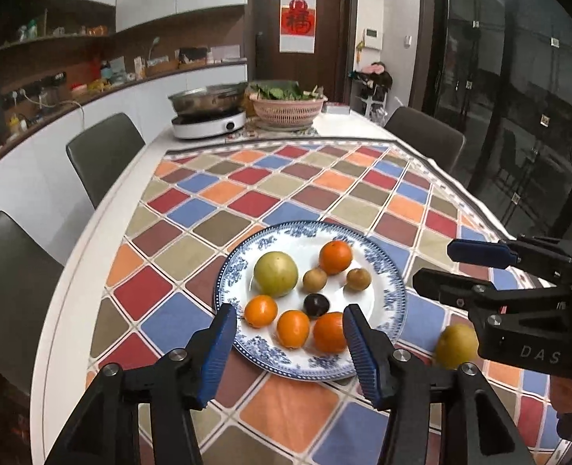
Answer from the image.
Operator: how far behind the blue-and-white plate seen at <387, 264>, depth-wise, is the surface at <479, 135>? Give it in inches. Tell me briefly.
Robot: 31.7 inches behind.
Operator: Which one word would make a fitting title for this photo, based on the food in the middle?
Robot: Fruit
Operator: From the camera, how far is the large yellow-green fruit seen at <275, 274>? Give it in inches. Tell me briefly.
Robot: Somewhere near 9.6 inches.
Operator: Ranking the steel pot seen at <208, 100> and the dark plum seen at <316, 305> by distance from the camera, which comes out farther? Answer in a sentence.
Robot: The steel pot sits farther back.
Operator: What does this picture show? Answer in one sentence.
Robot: Black robot grippers reach over a table with a colourful diamond pattern, where a blue-and-white plate holds orange, green and brown round items.
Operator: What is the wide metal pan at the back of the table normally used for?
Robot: It is normally used for cooking food.
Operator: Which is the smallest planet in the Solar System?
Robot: Mercury is the smallest planet in the Solar System.
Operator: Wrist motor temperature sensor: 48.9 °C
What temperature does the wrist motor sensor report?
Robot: The wrist motor sensor reports 48.9 °C.
